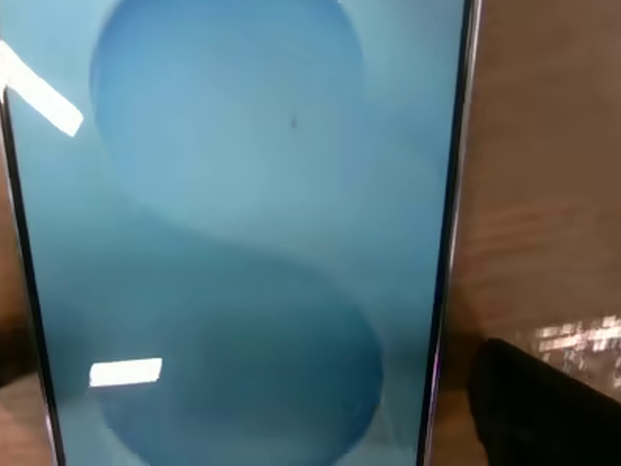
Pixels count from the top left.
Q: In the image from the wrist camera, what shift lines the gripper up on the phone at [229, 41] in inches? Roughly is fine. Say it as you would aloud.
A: Zero inches to the left, two inches up.
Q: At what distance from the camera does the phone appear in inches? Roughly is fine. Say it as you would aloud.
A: Three inches.
